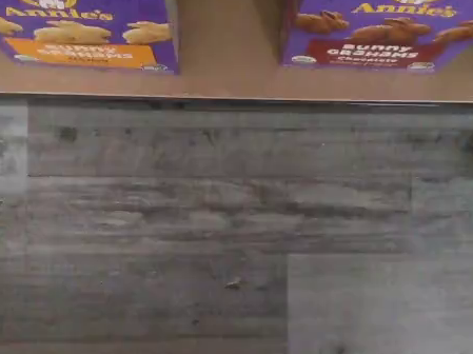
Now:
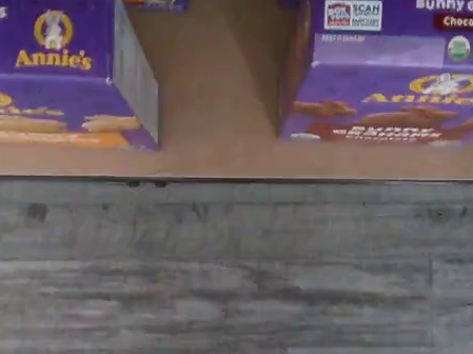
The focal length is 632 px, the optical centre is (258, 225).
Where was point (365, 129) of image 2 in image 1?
[354, 47]
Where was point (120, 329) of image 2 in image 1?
[142, 236]
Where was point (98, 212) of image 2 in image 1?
[122, 135]
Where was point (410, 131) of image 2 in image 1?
[391, 49]
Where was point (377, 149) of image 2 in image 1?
[365, 73]
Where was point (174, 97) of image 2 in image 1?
[191, 28]
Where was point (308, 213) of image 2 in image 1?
[304, 138]
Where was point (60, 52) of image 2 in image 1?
out of view
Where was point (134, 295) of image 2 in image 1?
[153, 208]
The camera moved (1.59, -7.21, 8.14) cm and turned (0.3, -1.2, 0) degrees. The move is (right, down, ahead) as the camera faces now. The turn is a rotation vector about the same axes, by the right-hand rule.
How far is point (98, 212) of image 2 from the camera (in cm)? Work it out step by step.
Match in image 1: (122, 135)
Lens distortion: small
Corrected for the turn = (122, 135) rotated by (-0.3, 1.2, 0) degrees = (136, 139)
Shift in y = 139 − 212 = -73 px
Pixels from centre = 139 − 225 = -86 px
Depth = (focal length × move down − pixels from centre × move ahead) / shift = (632 × (-7.21) − (-86) × 8.14) / (-73) = (-4556.72 − (-700.04)) / (-73) = -3856.68 / (-73) = 52.8 cm
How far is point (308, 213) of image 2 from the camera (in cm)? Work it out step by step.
Match in image 1: (304, 138)
Lens distortion: small
Corrected for the turn = (304, 138) rotated by (-0.3, 1.2, 0) degrees = (317, 141)
Shift in y = 141 − 213 = -72 px
Pixels from centre = 141 − 225 = -84 px
Depth = (focal length × move down − pixels from centre × move ahead) / shift = (632 × (-7.21) − (-84) × 8.14) / (-72) = (-4556.72 − (-683.76)) / (-72) = -3872.96 / (-72) = 53.8 cm
